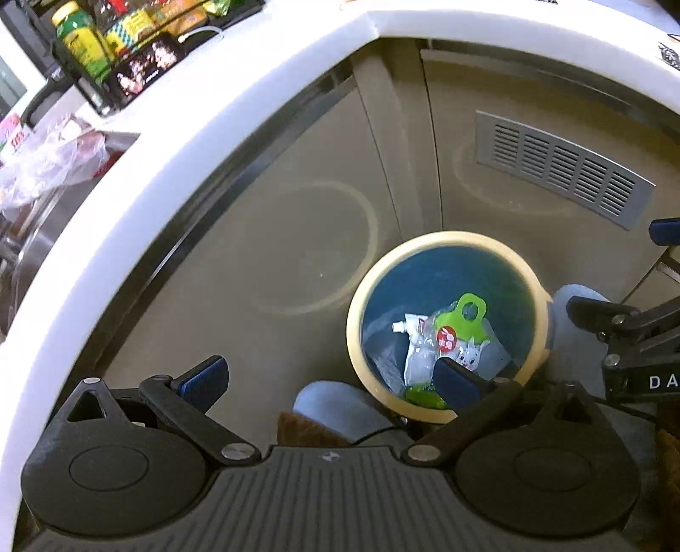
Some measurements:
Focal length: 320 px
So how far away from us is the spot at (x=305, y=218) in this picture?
331 mm.
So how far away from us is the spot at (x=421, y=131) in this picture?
375 mm.
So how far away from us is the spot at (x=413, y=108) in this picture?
347 mm.
